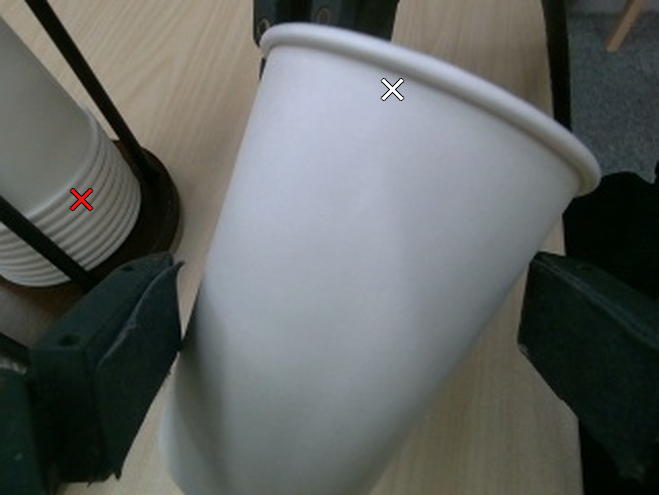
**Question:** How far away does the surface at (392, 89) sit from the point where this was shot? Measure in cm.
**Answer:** approx. 6.2 cm

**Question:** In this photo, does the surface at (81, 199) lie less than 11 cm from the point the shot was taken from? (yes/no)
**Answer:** no

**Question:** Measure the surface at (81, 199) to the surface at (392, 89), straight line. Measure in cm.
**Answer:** approx. 15.6 cm

